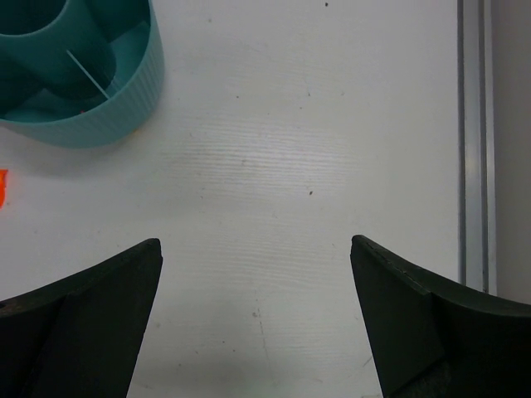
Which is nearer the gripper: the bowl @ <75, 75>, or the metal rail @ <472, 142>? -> bowl
